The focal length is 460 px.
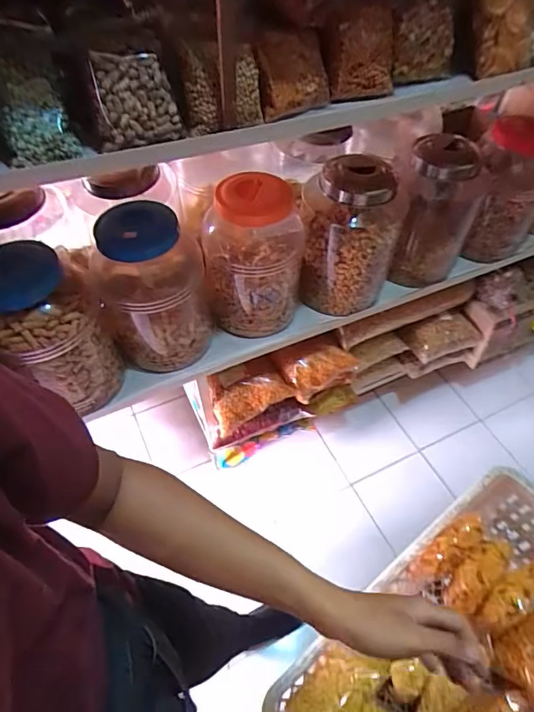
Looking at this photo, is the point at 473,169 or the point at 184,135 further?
the point at 473,169

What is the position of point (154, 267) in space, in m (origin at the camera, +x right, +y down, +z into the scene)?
(-0.279, -0.219, 1.136)

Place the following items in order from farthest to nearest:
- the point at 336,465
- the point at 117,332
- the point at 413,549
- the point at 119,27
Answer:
the point at 336,465
the point at 117,332
the point at 413,549
the point at 119,27

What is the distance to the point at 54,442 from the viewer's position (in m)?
0.34

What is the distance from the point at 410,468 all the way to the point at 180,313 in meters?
1.04

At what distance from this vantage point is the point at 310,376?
52.77 inches

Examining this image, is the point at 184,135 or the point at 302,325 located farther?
the point at 302,325

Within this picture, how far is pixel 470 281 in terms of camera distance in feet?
4.66

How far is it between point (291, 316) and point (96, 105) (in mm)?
705

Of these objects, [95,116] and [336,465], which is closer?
[95,116]

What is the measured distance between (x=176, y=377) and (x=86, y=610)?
0.73 metres

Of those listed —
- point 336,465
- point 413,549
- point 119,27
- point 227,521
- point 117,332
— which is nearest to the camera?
point 227,521

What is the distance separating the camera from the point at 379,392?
1819 millimetres

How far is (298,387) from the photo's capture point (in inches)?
52.56

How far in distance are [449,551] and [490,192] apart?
3.082 ft

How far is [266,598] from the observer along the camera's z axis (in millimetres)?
435

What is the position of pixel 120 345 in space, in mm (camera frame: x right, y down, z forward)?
(-344, -25, 1081)

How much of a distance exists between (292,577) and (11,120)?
2.137ft

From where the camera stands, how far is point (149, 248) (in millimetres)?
866

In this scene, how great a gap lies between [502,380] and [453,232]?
80.5 centimetres

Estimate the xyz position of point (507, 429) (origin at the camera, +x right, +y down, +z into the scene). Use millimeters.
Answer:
(914, 281, 1746)

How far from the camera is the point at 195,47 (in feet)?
2.11

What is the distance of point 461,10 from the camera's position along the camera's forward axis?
30.00 inches
